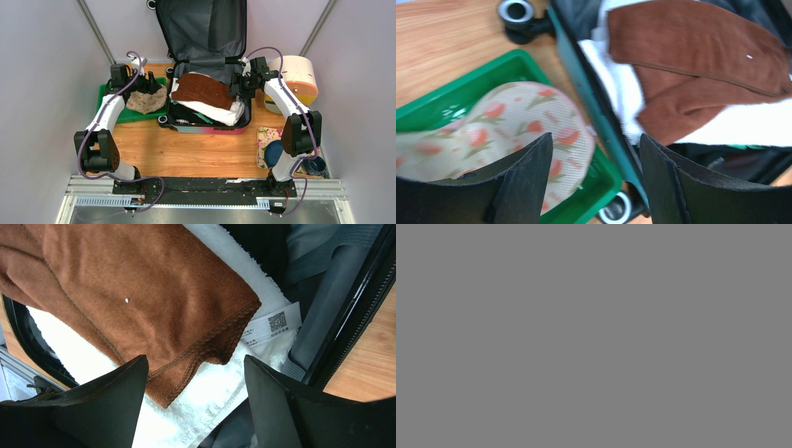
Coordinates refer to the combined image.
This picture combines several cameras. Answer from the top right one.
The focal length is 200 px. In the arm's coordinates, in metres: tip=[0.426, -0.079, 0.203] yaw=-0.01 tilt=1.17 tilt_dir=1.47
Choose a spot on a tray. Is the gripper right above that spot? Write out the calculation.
Tray: at (592, 195)
Going straight down, the gripper lands at: (583, 146)
Offset right in the picture ≈ 0.032 m
Offset up in the picture ≈ -0.060 m
Picture right, in the arm's axes = (cos(yaw), sin(yaw)) = (cos(-0.01), sin(-0.01)) = (1.000, -0.010)
Picture up, in the arm's axes = (-sin(yaw), cos(yaw)) = (0.010, 1.000)
Move = offset right * picture right + offset up * picture up = 0.032 * (1.000, -0.010) + (-0.060) * (0.010, 1.000) = (0.031, -0.060) m
Target = tip + move = (0.426, -0.079) + (0.031, -0.060) = (0.457, -0.139) m
Length of the move = sqrt(0.031^2 + (-0.060)^2) = 0.068 m
Lined up (within 0.02 m)? 0.068 >= 0.02, so no
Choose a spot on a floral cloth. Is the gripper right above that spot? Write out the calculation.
Floral cloth: at (513, 121)
Going straight down, the gripper lands at: (583, 146)
Offset right in the picture ≈ -0.072 m
Offset up in the picture ≈ 0.023 m
Picture right, in the arm's axes = (cos(yaw), sin(yaw)) = (cos(-0.01), sin(-0.01)) = (1.000, -0.010)
Picture up, in the arm's axes = (-sin(yaw), cos(yaw)) = (0.010, 1.000)
Move = offset right * picture right + offset up * picture up = -0.072 * (1.000, -0.010) + 0.023 * (0.010, 1.000) = (-0.072, 0.024) m
Target = tip + move = (0.426, -0.079) + (-0.072, 0.024) = (0.354, -0.055) m
Length of the move = sqrt((-0.072)^2 + 0.024^2) = 0.076 m
Lined up (within 0.02 m)? 0.076 >= 0.02, so no
